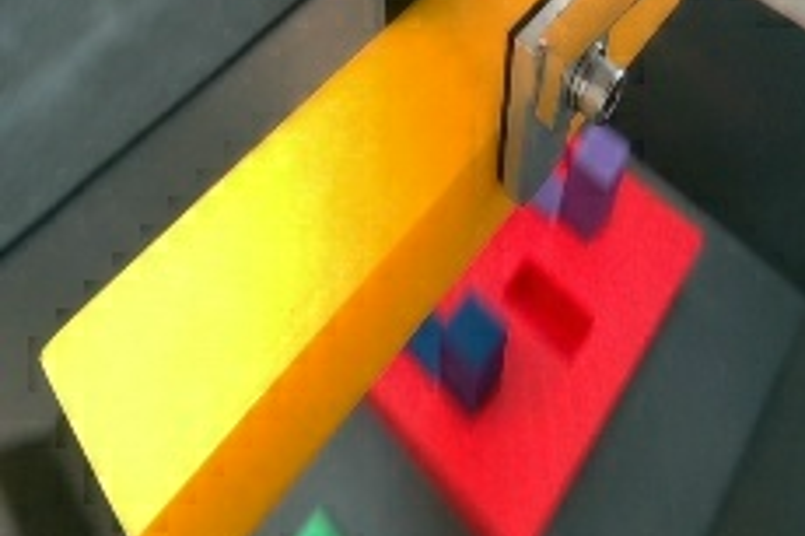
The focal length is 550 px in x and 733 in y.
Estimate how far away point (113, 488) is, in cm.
10.1
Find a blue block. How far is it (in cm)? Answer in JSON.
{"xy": [474, 341], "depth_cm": 32.0}
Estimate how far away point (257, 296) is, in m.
0.117
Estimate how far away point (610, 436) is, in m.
0.405
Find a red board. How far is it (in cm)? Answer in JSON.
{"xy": [582, 320], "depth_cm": 40.1}
